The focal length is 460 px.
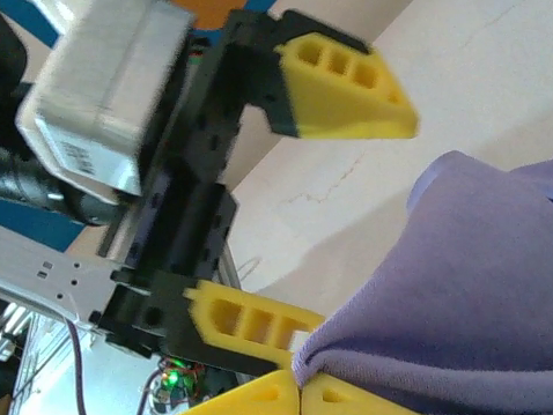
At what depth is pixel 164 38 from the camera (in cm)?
12.2

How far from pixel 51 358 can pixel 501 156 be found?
0.912 m

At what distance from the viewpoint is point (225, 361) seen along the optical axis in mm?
145

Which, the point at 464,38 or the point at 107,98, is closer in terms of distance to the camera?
the point at 107,98

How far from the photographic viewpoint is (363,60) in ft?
0.612

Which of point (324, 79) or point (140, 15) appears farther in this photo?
point (324, 79)

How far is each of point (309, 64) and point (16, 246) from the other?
38.2 centimetres

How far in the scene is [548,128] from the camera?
38.5 centimetres

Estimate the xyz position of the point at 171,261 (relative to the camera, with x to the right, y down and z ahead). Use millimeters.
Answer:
(-40, 21, 177)

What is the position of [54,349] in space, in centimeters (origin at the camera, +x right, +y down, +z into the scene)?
(-45.7, 29.4, 94.0)

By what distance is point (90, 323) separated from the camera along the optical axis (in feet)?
1.510

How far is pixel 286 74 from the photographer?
18.8cm

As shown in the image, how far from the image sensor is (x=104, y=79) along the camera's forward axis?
11.6 cm

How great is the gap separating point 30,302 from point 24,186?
0.316m

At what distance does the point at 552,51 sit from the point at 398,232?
22.8cm

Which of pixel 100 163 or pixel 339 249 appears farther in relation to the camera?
pixel 339 249

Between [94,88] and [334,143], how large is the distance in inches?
20.37

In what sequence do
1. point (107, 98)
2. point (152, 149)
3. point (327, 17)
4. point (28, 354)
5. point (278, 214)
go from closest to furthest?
point (107, 98) → point (152, 149) → point (278, 214) → point (327, 17) → point (28, 354)

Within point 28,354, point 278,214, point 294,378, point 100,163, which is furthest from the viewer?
point 28,354

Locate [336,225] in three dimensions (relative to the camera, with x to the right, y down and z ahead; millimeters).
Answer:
(68, 21, 518)

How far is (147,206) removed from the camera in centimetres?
16.8

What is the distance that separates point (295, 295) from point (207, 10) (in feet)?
1.448

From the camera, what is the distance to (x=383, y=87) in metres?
0.186
